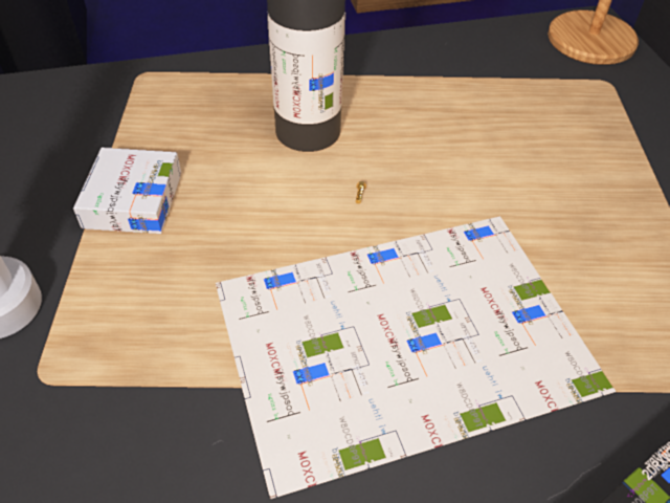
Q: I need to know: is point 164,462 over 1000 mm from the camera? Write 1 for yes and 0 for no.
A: 0
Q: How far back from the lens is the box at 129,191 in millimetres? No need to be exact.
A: That's 646 mm.
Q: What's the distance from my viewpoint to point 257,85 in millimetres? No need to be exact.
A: That's 813 mm.
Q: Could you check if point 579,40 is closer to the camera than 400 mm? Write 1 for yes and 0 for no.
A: 0
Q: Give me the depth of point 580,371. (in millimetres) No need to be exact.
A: 558 mm or so.
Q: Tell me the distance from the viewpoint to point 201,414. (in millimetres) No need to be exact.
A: Estimated at 526 mm.
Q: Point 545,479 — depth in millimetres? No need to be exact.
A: The camera is 497 mm from point 545,479.
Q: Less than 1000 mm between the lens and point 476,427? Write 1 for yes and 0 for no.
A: 1
